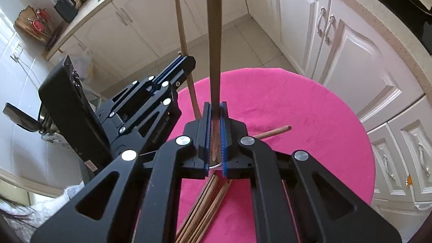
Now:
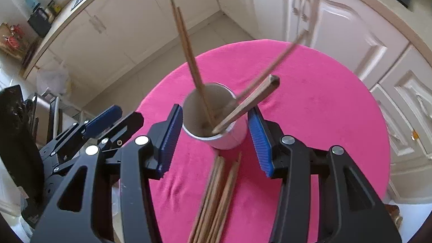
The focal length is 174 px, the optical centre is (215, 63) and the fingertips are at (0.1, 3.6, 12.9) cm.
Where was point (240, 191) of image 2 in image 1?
[225, 207]
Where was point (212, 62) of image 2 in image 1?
[223, 84]
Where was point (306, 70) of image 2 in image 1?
[311, 110]
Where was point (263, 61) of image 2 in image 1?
[273, 93]
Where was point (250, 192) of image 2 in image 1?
[234, 209]
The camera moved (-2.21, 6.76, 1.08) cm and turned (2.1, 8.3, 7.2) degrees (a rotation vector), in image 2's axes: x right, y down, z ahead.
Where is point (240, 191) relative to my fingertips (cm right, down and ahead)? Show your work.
Same point in image 1: (225, 207)
Lens distortion: too large to triangulate
Depth by eye ≈ 22.5 cm
Right of the camera ≈ 4.1 cm
Down from the camera ≈ 20.9 cm
From the fingertips = (right, down, depth) − fingertips = (4.1, 20.9, 22.5) − (0.1, 3.6, 12.9) = (4.0, 17.3, 9.6) cm
Would the fingertips close on that exact spot? no
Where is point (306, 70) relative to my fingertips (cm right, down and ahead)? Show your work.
Same point in image 1: (311, 110)
Lens distortion: too large to triangulate
Depth by eye ≈ 31.2 cm
Right of the camera ≈ 18.0 cm
Down from the camera ≈ 1.3 cm
From the fingertips = (right, down, depth) − fingertips = (18.0, 1.3, 31.2) − (0.1, 3.6, 12.9) = (17.9, -2.3, 18.3) cm
Would the fingertips close on that exact spot? no
